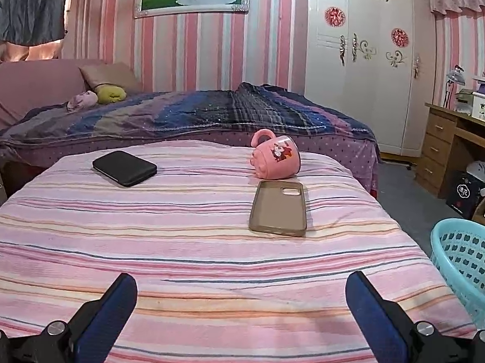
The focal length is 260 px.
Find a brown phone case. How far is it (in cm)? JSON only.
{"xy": [277, 212], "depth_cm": 36.2}
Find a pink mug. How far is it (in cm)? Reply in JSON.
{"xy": [275, 158], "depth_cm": 43.7}
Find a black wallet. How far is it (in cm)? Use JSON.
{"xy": [123, 167], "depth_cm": 46.8}
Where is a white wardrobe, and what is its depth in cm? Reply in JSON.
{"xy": [372, 23], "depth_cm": 180.4}
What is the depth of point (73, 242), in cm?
27.6
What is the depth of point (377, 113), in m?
2.223
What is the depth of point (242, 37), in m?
2.432
